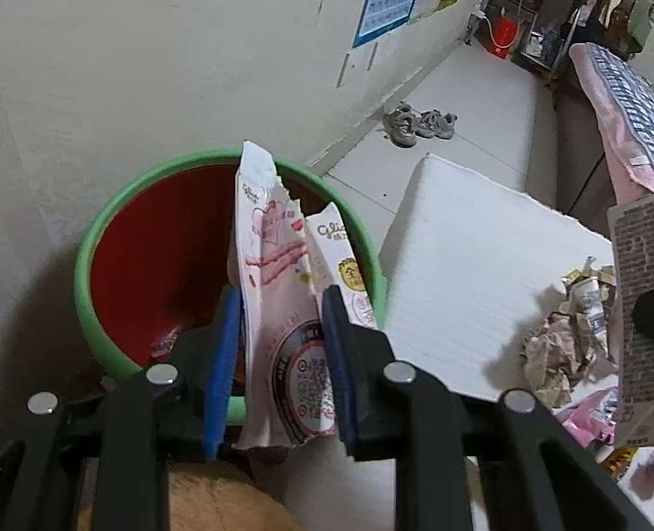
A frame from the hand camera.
Behind pixel (73, 409), at a greater camera distance, sits pixel (247, 285), by 2 in.
From where the picture was taken, pixel (294, 227) is about 5 in away.
The depth at the torn pink-and-white snack wrapper at (280, 271) is 5 in.
Seen from the camera, pixel (617, 133) lies at a depth of 35 in.
Between pixel (581, 283) and pixel (181, 420), the object deeper in the scene is pixel (581, 283).
The range from the camera to pixel (345, 480) is 10 in.
The distance of the torn pink-and-white snack wrapper at (280, 271) from pixel (345, 480) is about 8 in.
